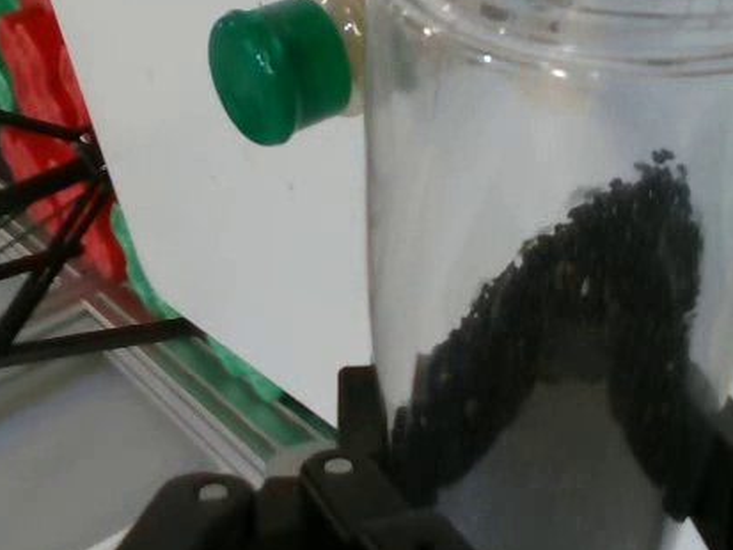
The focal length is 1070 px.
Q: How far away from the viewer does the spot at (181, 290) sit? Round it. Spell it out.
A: Seventy-four centimetres.
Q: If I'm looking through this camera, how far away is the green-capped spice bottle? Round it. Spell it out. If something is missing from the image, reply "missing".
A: Twenty-seven centimetres.
